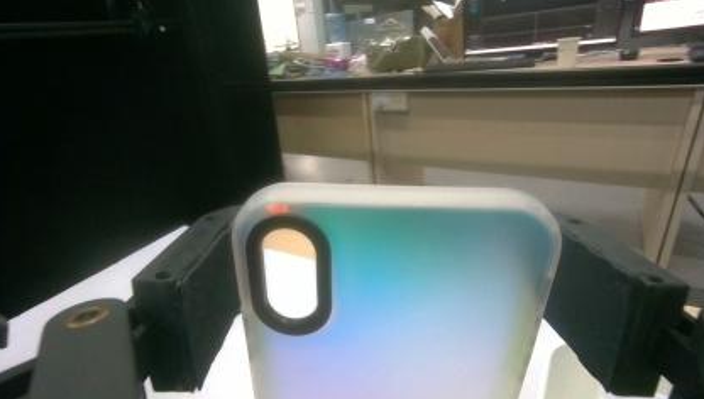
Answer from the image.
The depth of the phone case at [400, 293] is 7.4 cm.
In this image, the surface at [574, 158] is behind the surface at [396, 357] by roughly 131.8 cm.
The distance from the camera to the surface at [517, 112] is 141.2 cm.
